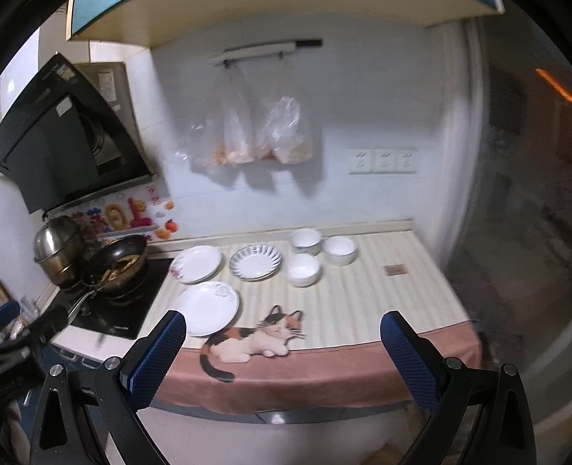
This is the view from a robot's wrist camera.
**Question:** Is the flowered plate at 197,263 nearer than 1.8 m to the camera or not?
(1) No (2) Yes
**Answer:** 2

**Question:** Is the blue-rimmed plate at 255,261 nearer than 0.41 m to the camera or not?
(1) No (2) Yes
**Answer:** 1

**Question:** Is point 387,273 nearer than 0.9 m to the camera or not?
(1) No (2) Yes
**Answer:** 2

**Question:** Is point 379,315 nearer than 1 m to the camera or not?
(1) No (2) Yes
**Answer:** 2

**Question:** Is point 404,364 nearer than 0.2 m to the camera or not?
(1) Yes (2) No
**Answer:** 1

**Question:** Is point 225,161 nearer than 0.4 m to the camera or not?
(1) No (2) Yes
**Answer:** 1

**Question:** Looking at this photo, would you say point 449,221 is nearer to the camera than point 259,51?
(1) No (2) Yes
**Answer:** 1

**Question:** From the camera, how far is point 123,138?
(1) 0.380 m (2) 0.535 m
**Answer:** 2

